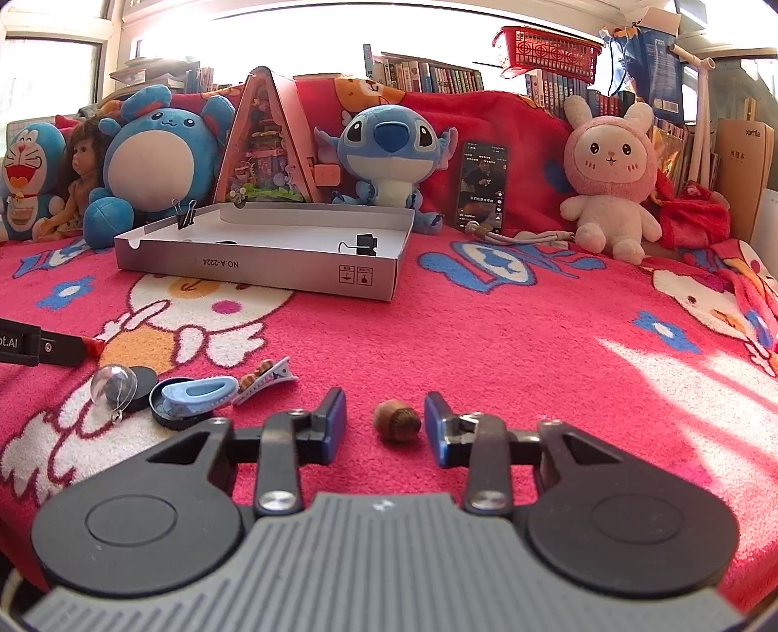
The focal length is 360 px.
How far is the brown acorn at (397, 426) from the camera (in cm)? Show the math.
True size ≈ 2.0 cm
Endpoints: (395, 400), (399, 445)
Size in pixels = sqrt((399 - 395)^2 + (445 - 400)^2) = 45 px
Depth = focal length * true size / size in pixels = 360 * 2.0 / 45 = 16.0 cm
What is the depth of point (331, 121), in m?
0.541
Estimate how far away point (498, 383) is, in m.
0.194
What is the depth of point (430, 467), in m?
0.140
